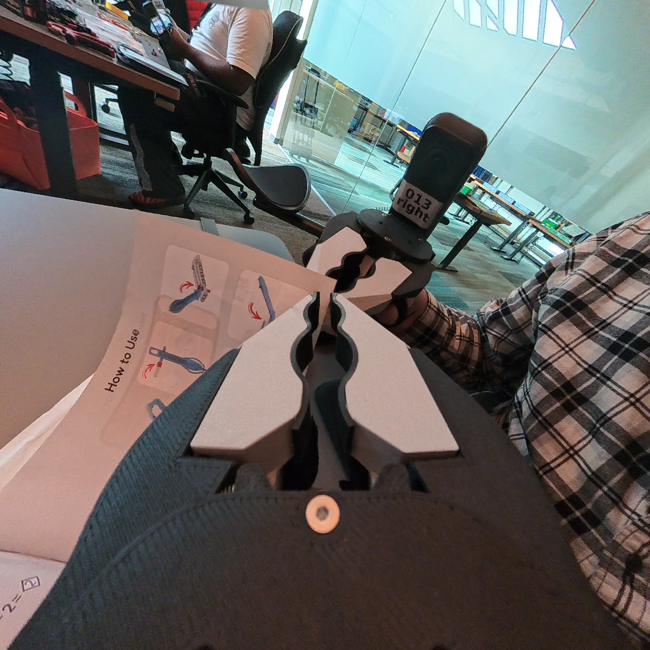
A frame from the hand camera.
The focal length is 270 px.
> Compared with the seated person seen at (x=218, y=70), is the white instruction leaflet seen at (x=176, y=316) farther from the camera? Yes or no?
no
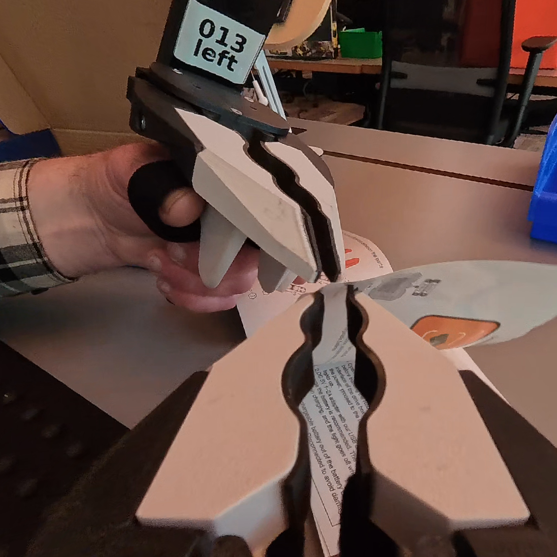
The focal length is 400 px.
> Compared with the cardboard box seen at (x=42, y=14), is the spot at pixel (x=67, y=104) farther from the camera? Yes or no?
yes
